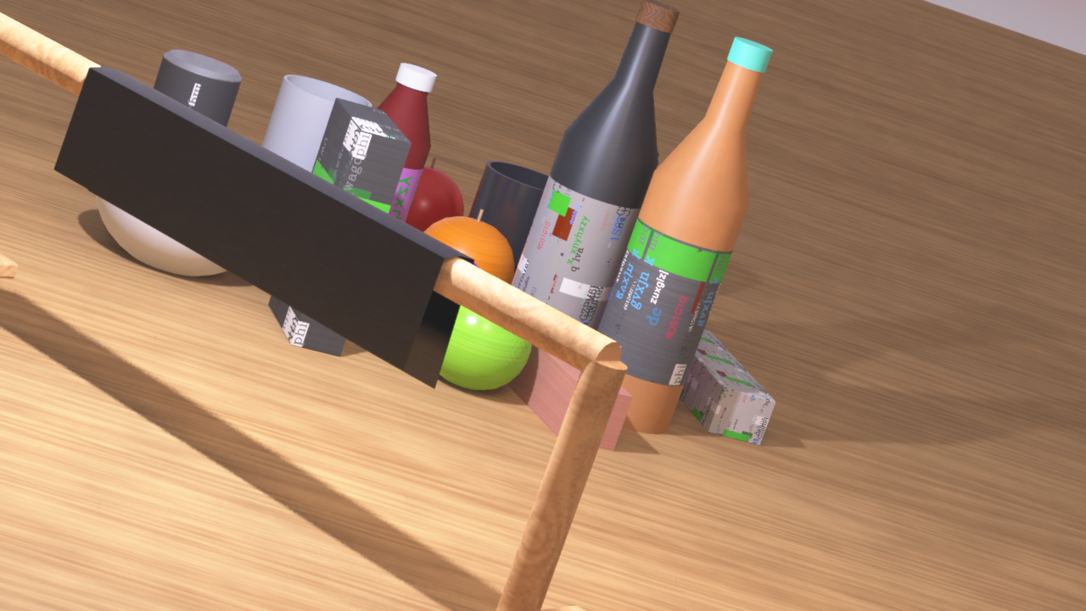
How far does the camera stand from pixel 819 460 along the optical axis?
2.237m

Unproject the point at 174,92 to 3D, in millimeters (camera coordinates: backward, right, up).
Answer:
(-2272, -296, 171)

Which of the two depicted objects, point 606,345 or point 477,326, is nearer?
point 606,345

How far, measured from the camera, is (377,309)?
1.643 m

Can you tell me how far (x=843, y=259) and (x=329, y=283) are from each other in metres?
1.525

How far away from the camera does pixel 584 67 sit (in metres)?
3.853

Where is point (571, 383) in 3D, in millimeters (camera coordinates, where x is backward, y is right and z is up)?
(-2046, 21, -57)

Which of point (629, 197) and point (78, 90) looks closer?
point (78, 90)

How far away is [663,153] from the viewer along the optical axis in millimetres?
3393

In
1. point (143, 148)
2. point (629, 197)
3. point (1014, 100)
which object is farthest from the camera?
point (1014, 100)

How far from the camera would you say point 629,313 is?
6.957ft

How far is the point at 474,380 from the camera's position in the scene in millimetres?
2065

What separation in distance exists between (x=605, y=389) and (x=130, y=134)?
1.288 ft

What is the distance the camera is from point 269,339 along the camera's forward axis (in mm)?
2039

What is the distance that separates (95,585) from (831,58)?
358.3 centimetres

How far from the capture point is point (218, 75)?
89.46 inches

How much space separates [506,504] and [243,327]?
0.974ft
